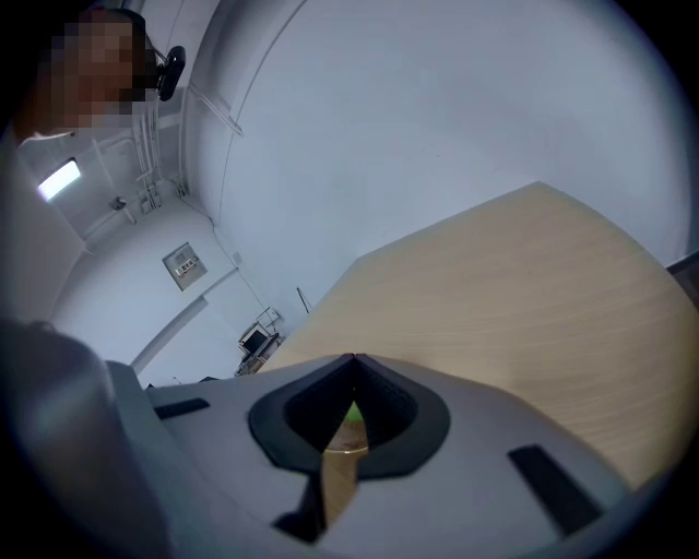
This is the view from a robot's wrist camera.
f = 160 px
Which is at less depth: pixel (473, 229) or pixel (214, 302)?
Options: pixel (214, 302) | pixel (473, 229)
pixel (473, 229)
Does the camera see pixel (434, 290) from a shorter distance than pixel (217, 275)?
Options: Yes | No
Yes
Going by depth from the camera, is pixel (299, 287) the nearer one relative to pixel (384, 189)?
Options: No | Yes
No
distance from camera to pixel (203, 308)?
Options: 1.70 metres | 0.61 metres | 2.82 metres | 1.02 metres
1.70 metres
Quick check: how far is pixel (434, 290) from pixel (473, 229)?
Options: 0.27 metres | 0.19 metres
0.27 metres
